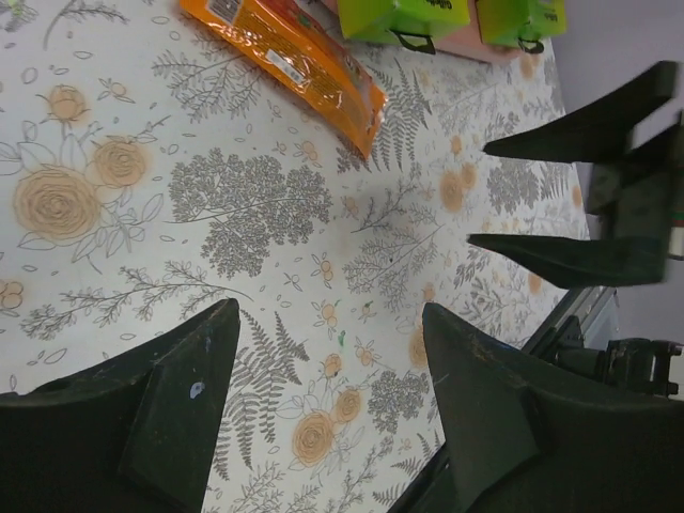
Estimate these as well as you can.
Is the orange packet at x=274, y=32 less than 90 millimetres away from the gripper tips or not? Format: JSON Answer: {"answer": false}
